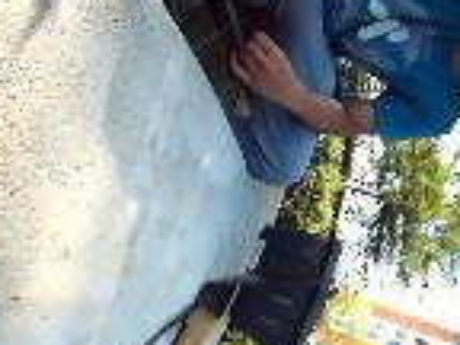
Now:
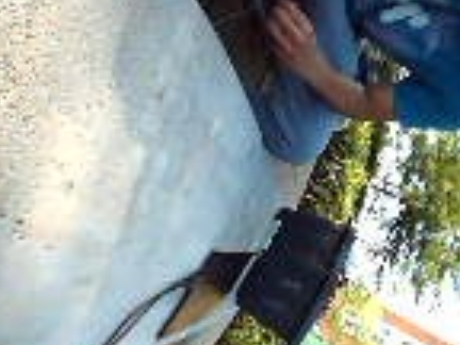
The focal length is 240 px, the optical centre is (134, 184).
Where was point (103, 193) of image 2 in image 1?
[100, 254]
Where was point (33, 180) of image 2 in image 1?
[27, 255]
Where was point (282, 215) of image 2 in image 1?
[266, 234]
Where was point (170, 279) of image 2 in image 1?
[167, 318]
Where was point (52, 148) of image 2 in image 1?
[44, 220]
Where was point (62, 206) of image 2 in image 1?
[59, 275]
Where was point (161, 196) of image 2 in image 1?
[155, 244]
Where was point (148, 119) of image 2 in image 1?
[141, 172]
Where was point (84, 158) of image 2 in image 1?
[79, 223]
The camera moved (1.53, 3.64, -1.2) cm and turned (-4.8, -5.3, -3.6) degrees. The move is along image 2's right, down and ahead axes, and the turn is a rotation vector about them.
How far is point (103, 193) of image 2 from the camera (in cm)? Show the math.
Match in image 1: (100, 254)
Lens distortion: small
With the camera's turn undone = (100, 254) rotated by (4.8, 5.3, 3.6) degrees = (119, 231)
Disparity in y = 231 - 193 = 38 px
Pixels from centre = 231 - 184 = 47 px
Depth = (focal length * move down - pixels from centre * move ahead) / disparity = (240 * 3.64 - 47 * (-1.2)) / 38 = (873.6 - (-56.4)) / 38 = 930 / 38 = 24.5 cm
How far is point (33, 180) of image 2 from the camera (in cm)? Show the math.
Match in image 1: (27, 255)
Lens distortion: too large to triangulate
Estimated depth ~ 18.5 cm
